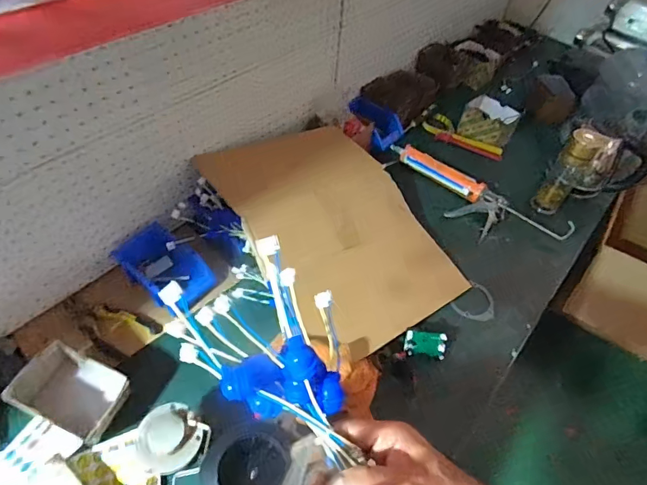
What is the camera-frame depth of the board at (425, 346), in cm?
83.7
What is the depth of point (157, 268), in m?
0.85
